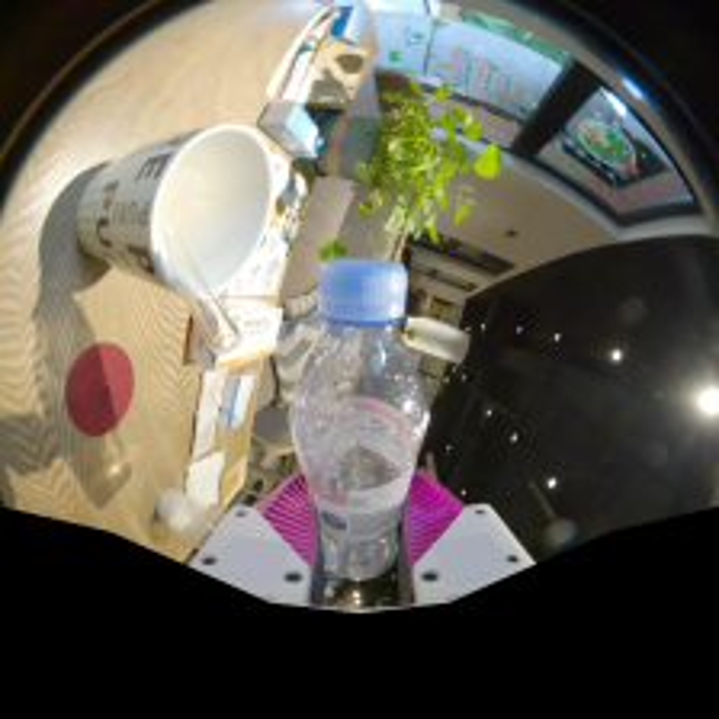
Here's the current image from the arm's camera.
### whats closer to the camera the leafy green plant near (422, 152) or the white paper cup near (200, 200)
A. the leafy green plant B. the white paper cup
B.

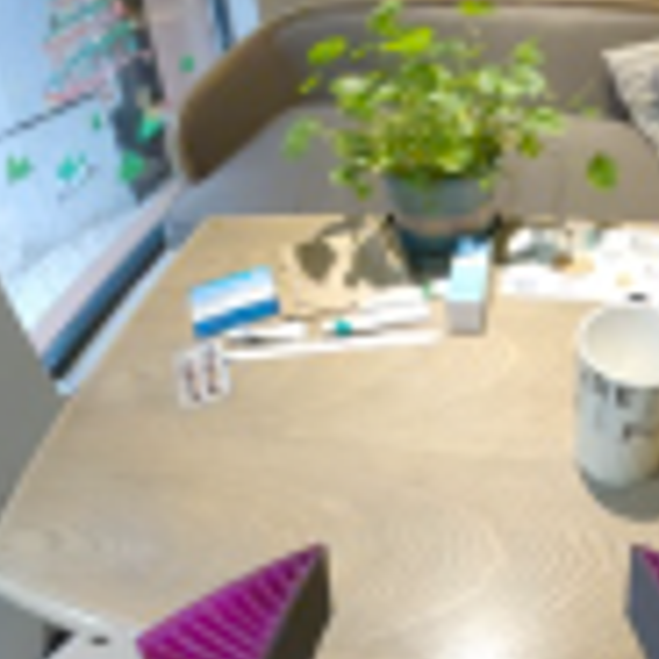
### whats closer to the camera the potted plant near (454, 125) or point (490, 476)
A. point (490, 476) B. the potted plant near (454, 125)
A.

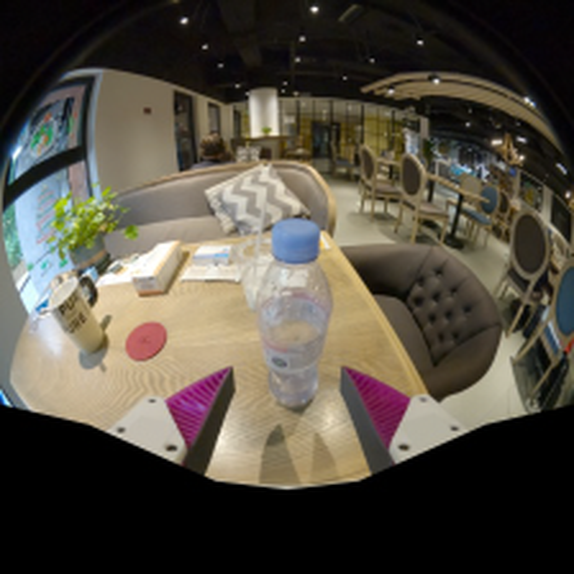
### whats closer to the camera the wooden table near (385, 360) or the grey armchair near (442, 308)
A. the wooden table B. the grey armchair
A.

